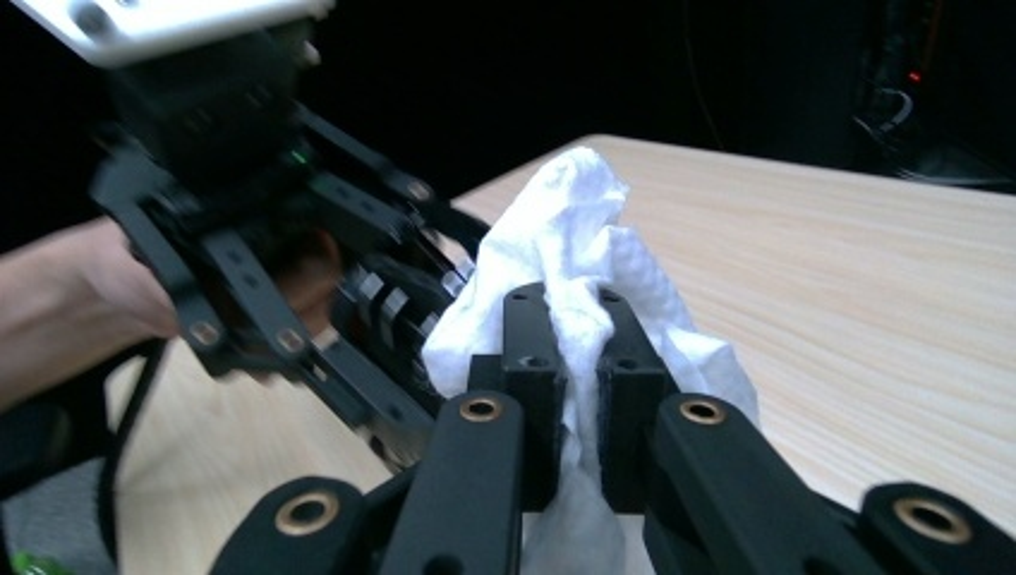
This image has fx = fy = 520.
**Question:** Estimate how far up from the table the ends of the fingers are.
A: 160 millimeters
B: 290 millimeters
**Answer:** A: 160 millimeters

